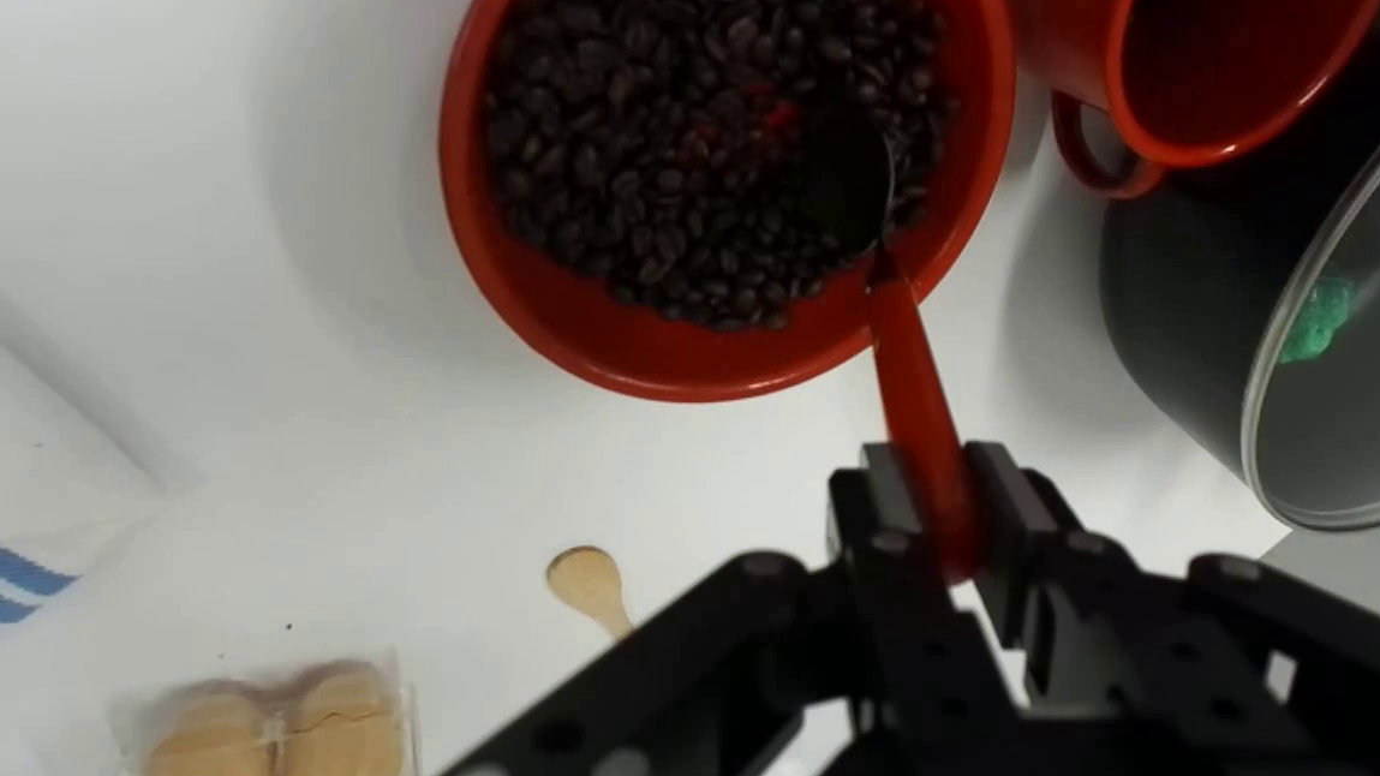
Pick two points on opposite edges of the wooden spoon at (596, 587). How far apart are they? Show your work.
True span ≈ 2.9 cm
Edge pixels: (579, 612), (616, 561)
Apparent span = √((616 - 579)² + (612 - 561)²) = 63 px
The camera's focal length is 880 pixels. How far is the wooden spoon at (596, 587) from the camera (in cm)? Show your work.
Distance from the camera = focal length × true span / apparent span = 880 × 2.9 / 63 = 40.5 cm
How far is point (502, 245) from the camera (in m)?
0.238
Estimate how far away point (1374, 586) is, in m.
0.984
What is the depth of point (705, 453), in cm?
37.1
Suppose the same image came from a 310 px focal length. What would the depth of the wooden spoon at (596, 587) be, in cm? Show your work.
Distance from the camera = focal length × true span / apparent span = 310 × 2.9 / 63 = 14.3 cm
